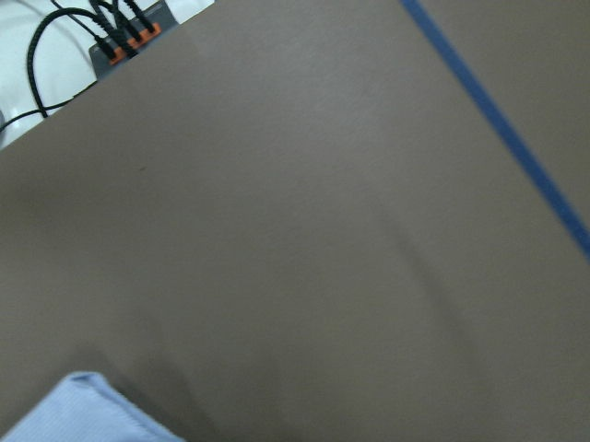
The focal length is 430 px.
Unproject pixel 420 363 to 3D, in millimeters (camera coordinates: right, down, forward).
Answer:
(73, 84, 248)

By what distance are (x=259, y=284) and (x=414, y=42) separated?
0.194 meters

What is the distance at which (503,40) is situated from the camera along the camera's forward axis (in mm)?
281

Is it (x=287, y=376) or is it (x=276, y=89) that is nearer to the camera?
(x=287, y=376)

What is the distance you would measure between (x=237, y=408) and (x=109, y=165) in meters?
0.191

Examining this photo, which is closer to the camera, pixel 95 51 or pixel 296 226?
pixel 296 226

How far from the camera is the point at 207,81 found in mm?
309

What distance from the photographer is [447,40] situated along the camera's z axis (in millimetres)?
287

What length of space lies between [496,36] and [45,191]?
33.5 centimetres

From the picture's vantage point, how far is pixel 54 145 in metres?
0.320

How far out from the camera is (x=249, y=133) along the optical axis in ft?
0.978

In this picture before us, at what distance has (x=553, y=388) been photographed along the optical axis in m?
0.241

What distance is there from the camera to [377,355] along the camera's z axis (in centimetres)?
25.4

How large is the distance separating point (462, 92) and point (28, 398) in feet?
1.173

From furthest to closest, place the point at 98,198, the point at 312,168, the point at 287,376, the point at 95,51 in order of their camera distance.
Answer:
1. the point at 95,51
2. the point at 98,198
3. the point at 312,168
4. the point at 287,376

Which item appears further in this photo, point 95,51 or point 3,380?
point 95,51

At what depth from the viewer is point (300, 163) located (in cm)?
28.9

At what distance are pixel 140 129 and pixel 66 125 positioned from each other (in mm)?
60

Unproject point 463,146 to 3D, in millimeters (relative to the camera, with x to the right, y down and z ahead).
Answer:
(107, -47, 274)

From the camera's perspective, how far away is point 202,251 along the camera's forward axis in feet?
0.947

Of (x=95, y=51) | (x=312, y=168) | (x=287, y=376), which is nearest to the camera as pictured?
(x=287, y=376)

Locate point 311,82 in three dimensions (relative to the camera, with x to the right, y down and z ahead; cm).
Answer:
(1.0, -9.6, 29.7)

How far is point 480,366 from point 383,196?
0.116 m
